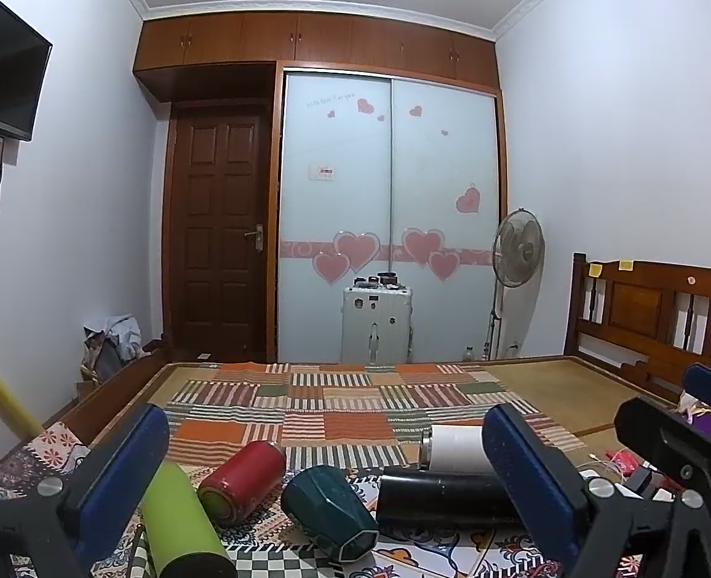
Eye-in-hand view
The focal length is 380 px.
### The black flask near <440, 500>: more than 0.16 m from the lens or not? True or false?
True.

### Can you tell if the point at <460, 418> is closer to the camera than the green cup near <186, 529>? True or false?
False.

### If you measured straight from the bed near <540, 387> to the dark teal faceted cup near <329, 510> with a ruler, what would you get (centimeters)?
122.7 cm.

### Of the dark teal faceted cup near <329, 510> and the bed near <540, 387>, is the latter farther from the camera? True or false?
True.

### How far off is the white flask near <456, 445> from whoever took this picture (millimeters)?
379 mm.

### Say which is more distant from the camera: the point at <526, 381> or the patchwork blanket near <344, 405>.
The point at <526, 381>.

